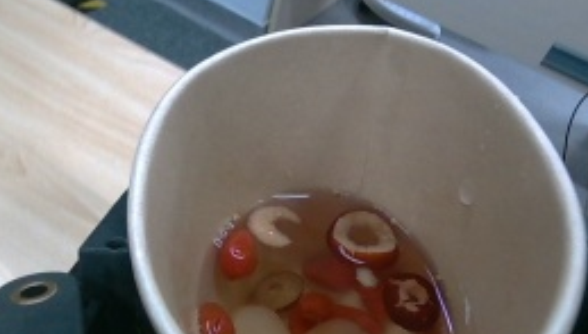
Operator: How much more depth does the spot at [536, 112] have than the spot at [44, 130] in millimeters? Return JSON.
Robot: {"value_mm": 1396}
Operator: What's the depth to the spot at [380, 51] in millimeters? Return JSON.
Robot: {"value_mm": 98}
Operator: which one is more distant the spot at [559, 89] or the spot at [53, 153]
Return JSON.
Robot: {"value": "spot at [559, 89]"}
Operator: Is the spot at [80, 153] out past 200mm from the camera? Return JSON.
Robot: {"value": true}
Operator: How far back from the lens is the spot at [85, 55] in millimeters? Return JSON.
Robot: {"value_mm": 466}
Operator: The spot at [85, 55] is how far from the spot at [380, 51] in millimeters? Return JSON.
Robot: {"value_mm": 436}
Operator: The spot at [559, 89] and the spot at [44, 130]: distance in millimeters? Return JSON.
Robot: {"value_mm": 2009}
